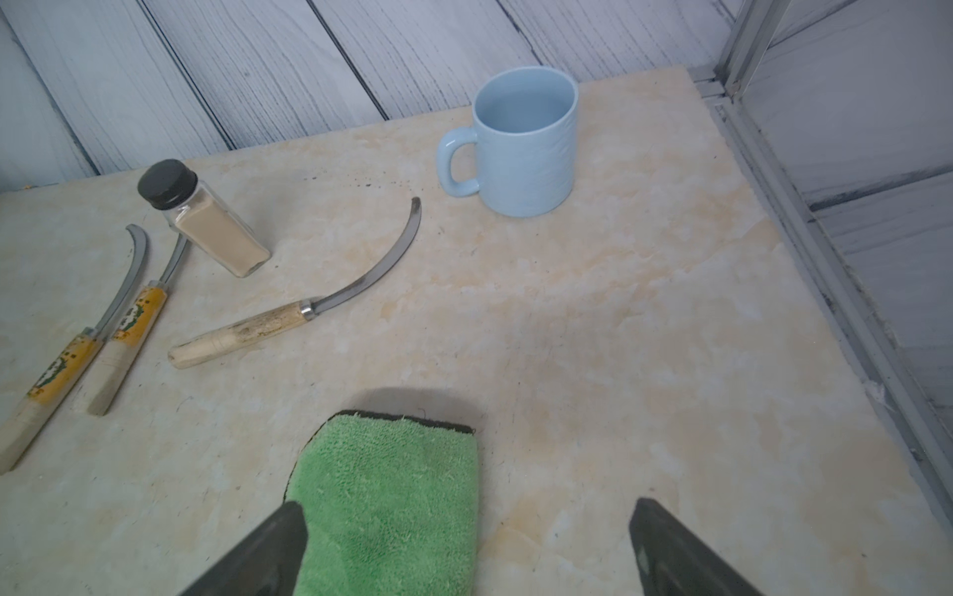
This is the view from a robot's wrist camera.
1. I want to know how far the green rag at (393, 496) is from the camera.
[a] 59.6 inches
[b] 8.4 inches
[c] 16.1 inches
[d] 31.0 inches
[b] 8.4 inches
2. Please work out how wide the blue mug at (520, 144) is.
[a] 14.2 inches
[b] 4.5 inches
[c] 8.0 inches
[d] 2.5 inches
[b] 4.5 inches
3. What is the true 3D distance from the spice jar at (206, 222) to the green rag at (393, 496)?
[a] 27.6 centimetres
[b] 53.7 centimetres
[a] 27.6 centimetres
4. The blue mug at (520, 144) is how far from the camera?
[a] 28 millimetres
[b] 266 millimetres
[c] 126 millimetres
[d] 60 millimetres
[b] 266 millimetres
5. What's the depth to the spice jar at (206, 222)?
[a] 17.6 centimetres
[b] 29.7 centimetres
[b] 29.7 centimetres
